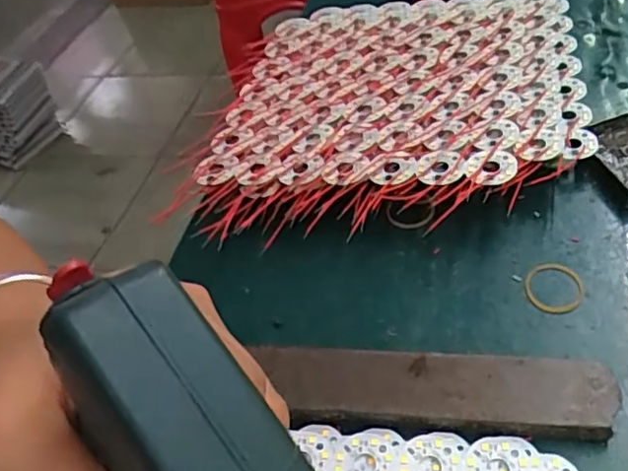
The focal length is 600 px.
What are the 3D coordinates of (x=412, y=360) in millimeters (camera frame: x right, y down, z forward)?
(51, 64, 306)

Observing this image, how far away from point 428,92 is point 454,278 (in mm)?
142

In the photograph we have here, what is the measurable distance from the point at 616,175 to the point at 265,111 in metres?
0.248

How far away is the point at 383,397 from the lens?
0.972ft

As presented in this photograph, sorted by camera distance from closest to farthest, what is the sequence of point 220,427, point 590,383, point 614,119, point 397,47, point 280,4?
point 220,427 → point 590,383 → point 614,119 → point 397,47 → point 280,4

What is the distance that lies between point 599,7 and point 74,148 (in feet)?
4.883

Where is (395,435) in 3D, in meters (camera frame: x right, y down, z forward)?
(0.040, 0.097, 0.292)

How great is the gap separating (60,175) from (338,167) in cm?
146.5

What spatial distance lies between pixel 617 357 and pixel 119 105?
5.622 feet

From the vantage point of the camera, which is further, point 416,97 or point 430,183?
point 416,97

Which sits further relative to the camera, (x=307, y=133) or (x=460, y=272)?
(x=307, y=133)

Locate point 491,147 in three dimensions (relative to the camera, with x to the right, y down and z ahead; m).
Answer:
(0.111, -0.055, 0.365)

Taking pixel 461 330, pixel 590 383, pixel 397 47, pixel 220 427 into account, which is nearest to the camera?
pixel 220 427

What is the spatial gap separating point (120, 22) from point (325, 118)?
1.906 m

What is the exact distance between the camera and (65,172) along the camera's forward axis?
5.500ft

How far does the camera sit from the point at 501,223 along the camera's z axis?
362mm

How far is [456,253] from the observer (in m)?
0.360

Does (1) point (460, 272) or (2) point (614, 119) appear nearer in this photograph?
(1) point (460, 272)

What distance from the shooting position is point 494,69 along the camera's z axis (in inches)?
16.26

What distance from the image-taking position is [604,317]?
312mm

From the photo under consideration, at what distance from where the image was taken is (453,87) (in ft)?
1.348

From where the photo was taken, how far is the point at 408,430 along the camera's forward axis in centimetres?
29.2

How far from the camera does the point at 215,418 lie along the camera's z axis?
130 mm
